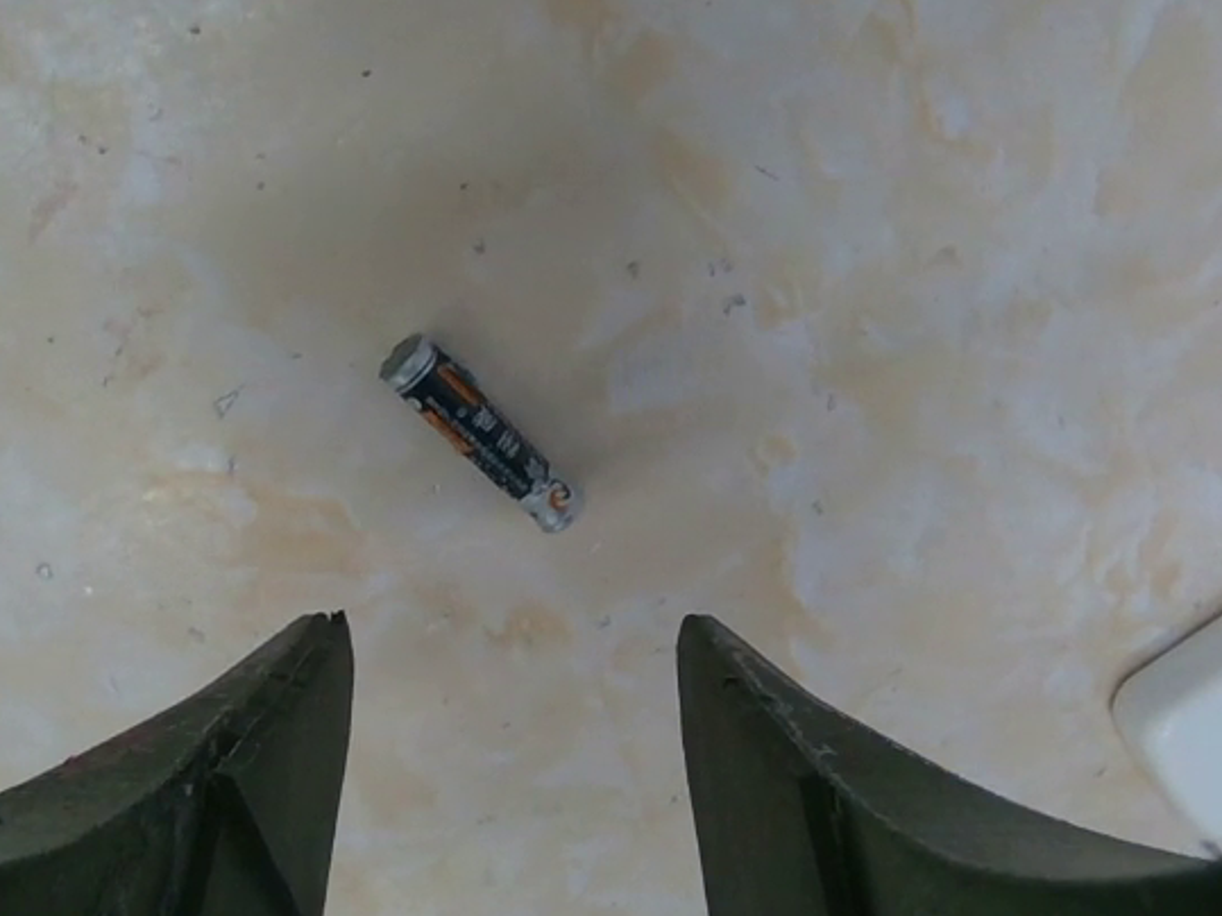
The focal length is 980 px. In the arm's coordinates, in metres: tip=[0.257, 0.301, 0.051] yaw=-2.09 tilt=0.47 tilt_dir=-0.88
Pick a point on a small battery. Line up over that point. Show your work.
Small battery: pixel (429, 379)
Where the gripper would land: (475, 528)
Offset right in the image ≈ -0.008 m
Offset up in the image ≈ 0.031 m
Image right, in the arm's axes = (cos(yaw), sin(yaw)) = (cos(-2.09), sin(-2.09)) = (-0.496, -0.868)
Image up, in the arm's axes = (-sin(yaw), cos(yaw)) = (0.868, -0.496)
Move = offset right · image right + offset up · image up = -0.008 · (-0.496, -0.868) + 0.031 · (0.868, -0.496) = (0.031, -0.008) m
Target = tip + move = (0.257, 0.301) + (0.031, -0.008) = (0.288, 0.293) m
Length of the move = √(0.031² + (-0.008)²) = 0.032 m
Lined up already (within 0.02 m)? 0.032 ≥ 0.02, so no
